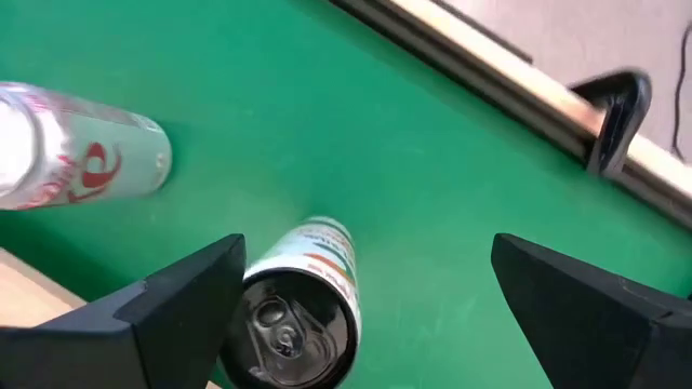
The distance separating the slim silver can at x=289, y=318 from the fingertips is 3.8 cm.
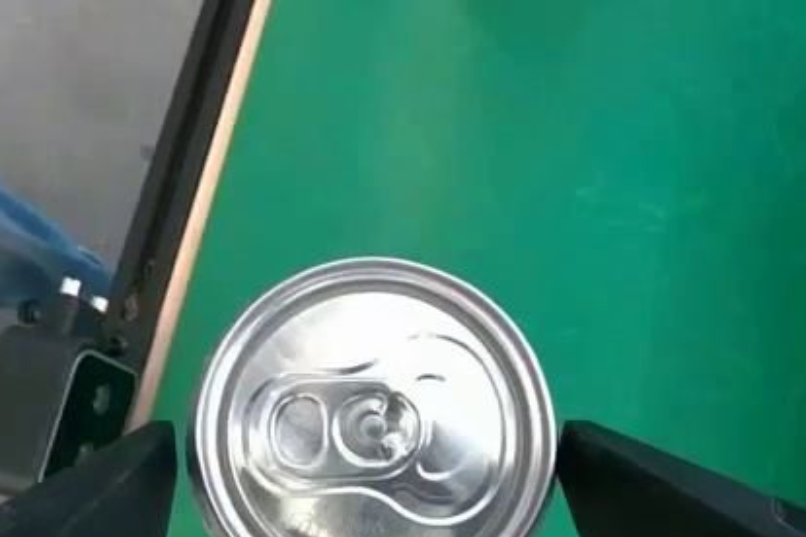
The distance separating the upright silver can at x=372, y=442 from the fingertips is 1.2 cm.
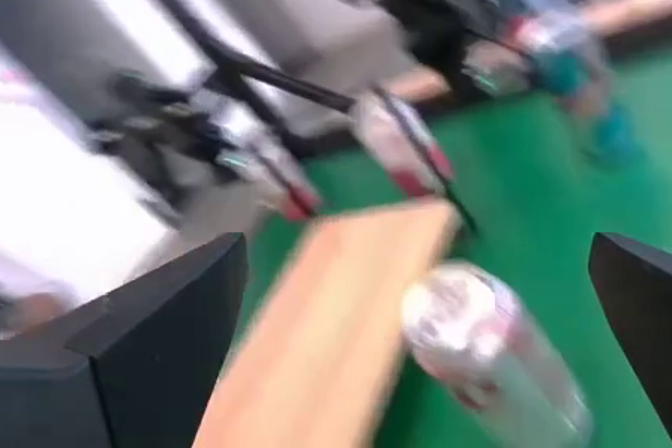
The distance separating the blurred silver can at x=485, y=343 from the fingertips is 15.6 cm.
